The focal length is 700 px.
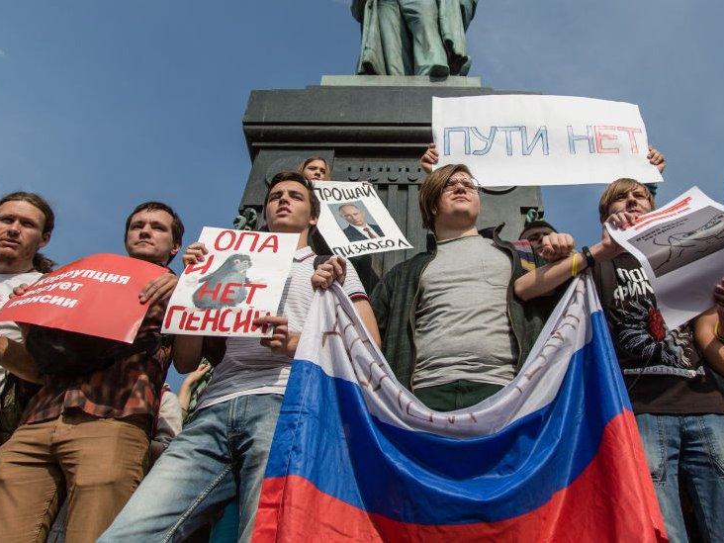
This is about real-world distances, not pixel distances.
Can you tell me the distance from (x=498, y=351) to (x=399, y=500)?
707mm

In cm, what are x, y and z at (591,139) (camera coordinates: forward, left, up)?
(425, -142, 81)

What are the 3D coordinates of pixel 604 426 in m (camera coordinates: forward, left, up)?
(2.38, -0.84, -0.53)

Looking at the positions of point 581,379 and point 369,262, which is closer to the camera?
point 581,379

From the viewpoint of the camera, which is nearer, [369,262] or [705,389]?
[705,389]

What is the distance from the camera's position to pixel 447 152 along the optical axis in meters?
4.32

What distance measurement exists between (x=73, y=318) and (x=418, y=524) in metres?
1.64

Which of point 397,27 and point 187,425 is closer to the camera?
point 187,425

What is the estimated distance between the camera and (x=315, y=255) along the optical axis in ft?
11.3

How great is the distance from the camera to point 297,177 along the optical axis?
370cm

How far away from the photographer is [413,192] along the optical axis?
5.44 metres

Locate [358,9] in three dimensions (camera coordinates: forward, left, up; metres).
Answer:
(8.26, 0.04, 3.07)

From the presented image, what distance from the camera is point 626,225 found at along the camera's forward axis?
289 cm

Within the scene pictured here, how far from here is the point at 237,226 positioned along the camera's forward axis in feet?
17.1

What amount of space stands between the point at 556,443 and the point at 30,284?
2535 mm

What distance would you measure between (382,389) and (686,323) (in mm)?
1442

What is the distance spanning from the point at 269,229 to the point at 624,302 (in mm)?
1787

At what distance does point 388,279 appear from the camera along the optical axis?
3286 mm

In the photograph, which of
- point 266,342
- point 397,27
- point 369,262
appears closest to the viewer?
point 266,342

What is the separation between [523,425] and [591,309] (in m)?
0.57

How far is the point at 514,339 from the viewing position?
2.79 meters

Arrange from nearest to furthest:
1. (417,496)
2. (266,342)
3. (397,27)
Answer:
(417,496), (266,342), (397,27)

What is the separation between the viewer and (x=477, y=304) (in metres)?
2.89
